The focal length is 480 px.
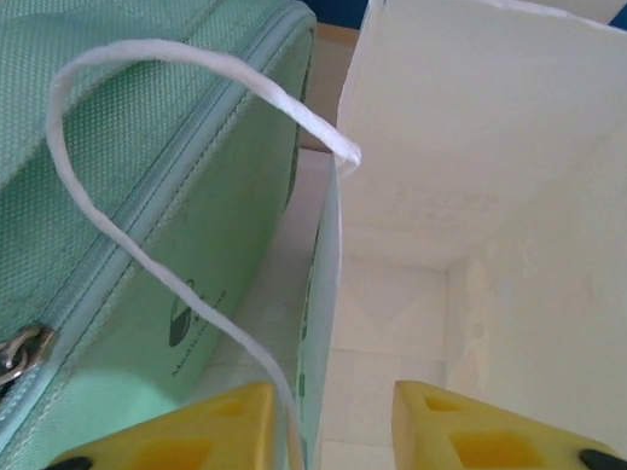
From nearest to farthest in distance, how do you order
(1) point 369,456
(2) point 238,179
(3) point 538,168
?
(2) point 238,179
(3) point 538,168
(1) point 369,456

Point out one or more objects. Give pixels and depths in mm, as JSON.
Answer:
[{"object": "mint-green zip bag", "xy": [97, 181], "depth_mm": 134}]

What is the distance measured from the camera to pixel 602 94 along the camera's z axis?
0.573ft

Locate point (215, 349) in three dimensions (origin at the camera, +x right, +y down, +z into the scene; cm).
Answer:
(-7.0, 8.2, 34.1)

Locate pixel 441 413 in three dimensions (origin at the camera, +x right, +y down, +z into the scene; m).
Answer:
(0.020, 0.028, 0.075)

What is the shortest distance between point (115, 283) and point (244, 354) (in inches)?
8.84

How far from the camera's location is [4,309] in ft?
0.40

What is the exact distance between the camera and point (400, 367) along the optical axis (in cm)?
35.2

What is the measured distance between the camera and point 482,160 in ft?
0.75

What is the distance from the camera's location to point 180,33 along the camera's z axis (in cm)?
15.6

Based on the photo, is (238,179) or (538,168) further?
(538,168)

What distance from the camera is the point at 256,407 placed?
80 mm

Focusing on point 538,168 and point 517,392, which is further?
point 517,392

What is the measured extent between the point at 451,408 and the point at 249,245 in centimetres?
21.3

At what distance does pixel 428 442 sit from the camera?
6.7 cm

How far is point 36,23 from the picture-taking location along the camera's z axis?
14.1 centimetres

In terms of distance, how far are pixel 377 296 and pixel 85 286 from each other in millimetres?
270

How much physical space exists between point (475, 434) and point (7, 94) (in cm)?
13.5
